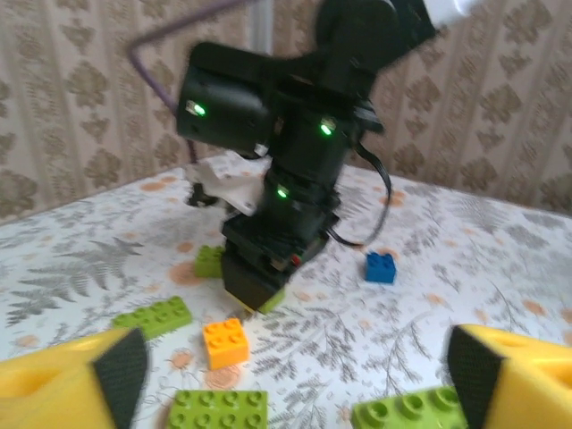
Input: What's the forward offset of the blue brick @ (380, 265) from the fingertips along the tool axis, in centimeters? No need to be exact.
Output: 26 centimeters from the fingertips.
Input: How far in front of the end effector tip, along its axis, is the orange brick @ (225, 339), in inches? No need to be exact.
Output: About 5 inches along the axis.
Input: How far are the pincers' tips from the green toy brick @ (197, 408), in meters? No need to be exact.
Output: approx 0.17 meters
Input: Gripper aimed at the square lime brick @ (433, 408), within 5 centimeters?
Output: No.
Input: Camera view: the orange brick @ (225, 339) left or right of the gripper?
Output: That's left.
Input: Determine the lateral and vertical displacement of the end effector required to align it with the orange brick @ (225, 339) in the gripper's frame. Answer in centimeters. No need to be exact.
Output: It's 5 centimeters to the left and 14 centimeters down in the gripper's frame.
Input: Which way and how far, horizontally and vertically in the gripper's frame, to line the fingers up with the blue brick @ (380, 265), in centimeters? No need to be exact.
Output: In the gripper's own frame, pointing the fingers straight at the blue brick @ (380, 265) calls for a shift of 10 centimeters to the right and 15 centimeters down.
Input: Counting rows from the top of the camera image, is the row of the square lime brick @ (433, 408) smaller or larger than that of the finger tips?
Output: The row number is larger for the square lime brick @ (433, 408).
